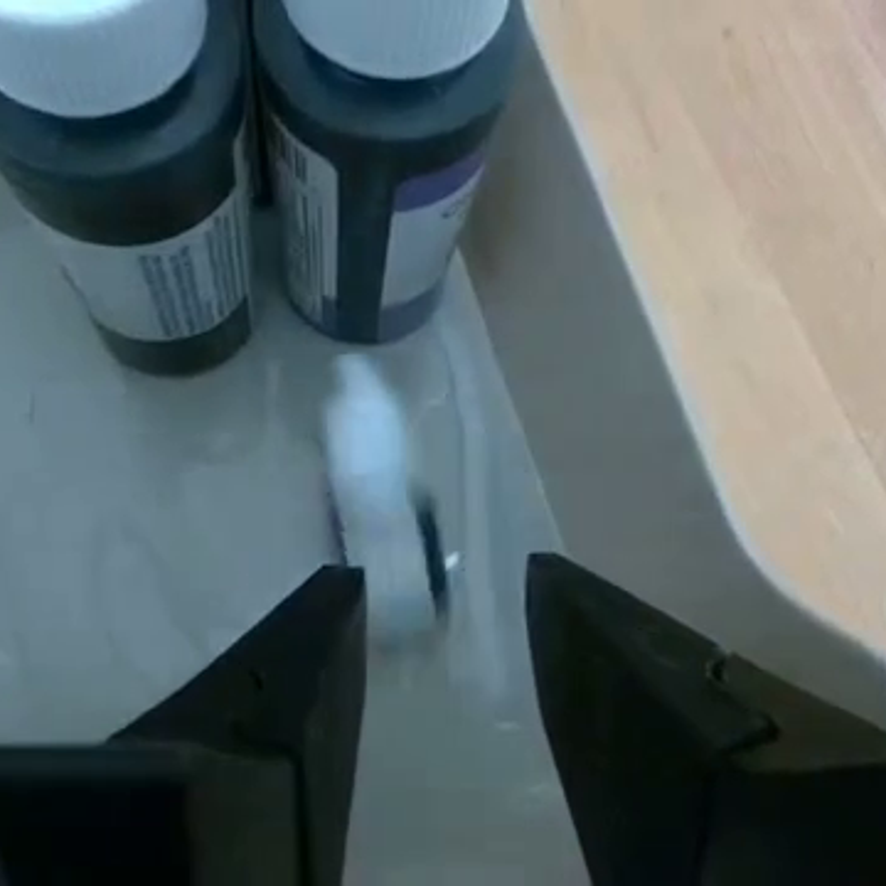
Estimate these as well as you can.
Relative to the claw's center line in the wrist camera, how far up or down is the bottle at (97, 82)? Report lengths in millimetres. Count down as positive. -62
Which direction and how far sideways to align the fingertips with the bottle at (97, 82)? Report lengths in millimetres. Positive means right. -38
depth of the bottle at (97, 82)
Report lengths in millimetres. 81
